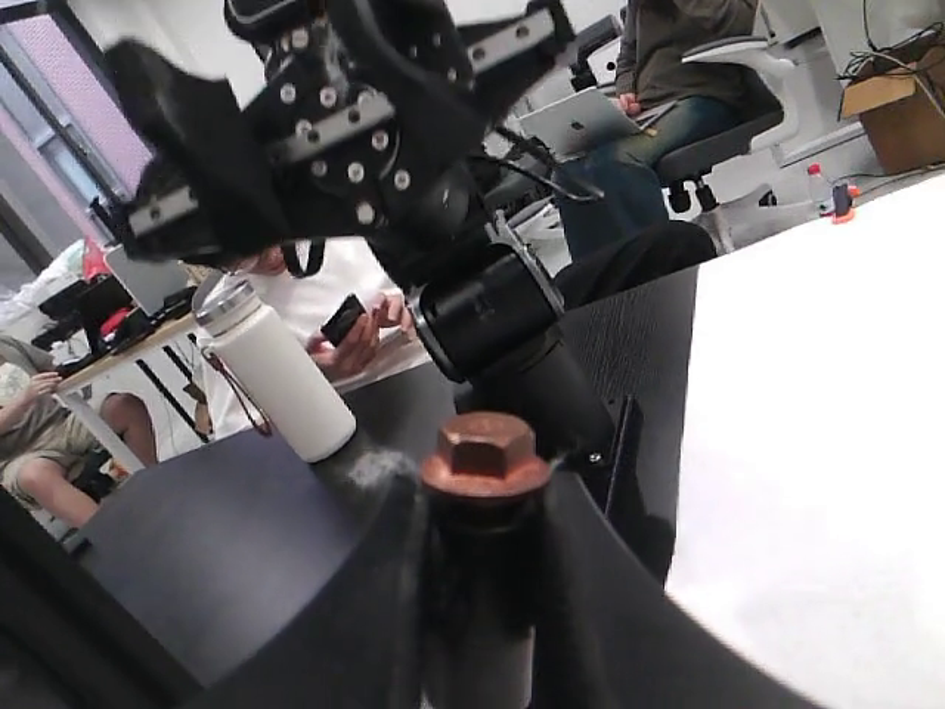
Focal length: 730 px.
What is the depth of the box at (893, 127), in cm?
224.4
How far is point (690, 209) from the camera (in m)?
2.702
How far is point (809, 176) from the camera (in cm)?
248.1
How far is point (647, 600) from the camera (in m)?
0.083
